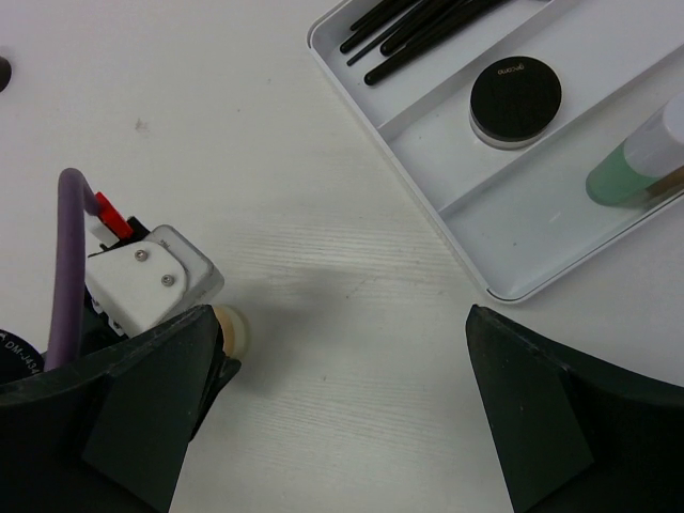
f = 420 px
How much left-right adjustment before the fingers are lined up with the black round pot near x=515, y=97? Probably 12.6cm right.
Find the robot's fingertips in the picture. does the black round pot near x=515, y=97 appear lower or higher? The black round pot near x=515, y=97 is higher in the picture.
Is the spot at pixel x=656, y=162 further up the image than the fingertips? Yes.
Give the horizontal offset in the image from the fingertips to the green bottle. Best guess: 16.8cm right.
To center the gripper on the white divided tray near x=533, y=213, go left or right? Looks like right.
